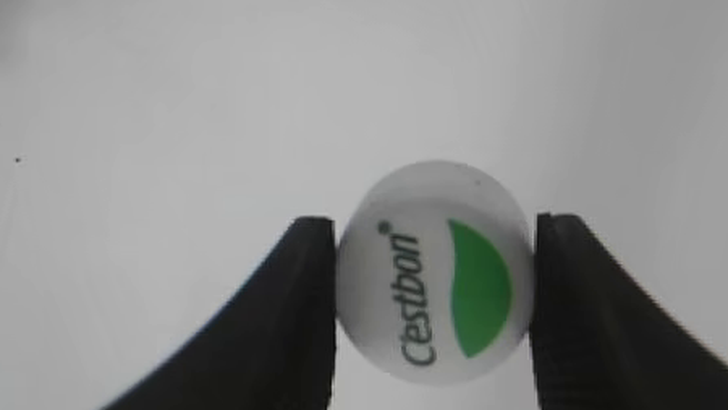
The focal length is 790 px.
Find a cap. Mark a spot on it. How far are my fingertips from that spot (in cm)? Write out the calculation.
Where the fingertips would meet: pixel (438, 276), depth ≈ 12.1 cm
Cap: pixel (434, 273), depth ≈ 11.9 cm
Ahead = object depth - fingertip depth = 11.9 - 12.1 = -0.2 cm
Right of the fingertips ≈ -0.1 cm
Down from the fingertips ≈ -0.1 cm
Straight-line distance = sqrt(ahead^2 + right^2 + down^2) = sqrt((-0.2)^2 + (-0.1)^2 + (-0.1)^2) = 0.2 cm
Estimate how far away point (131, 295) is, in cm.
29.9
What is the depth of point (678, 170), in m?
0.279
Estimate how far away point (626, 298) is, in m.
0.092
